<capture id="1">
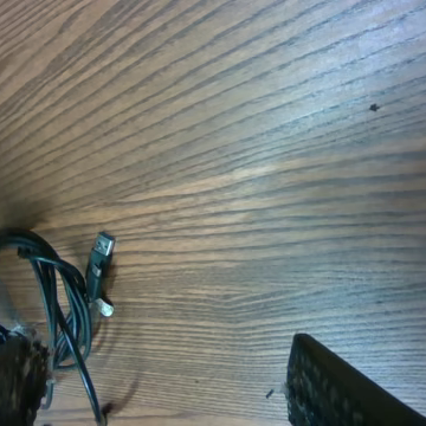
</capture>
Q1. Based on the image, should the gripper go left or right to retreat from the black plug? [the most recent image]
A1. right

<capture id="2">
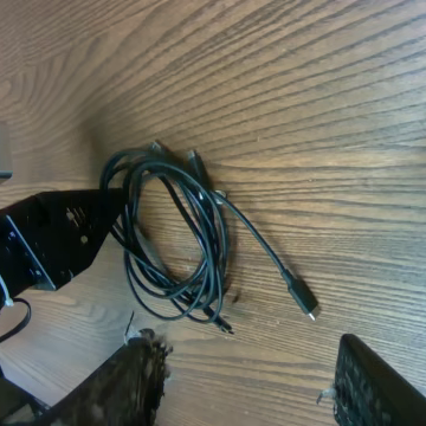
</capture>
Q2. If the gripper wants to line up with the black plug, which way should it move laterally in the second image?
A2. right

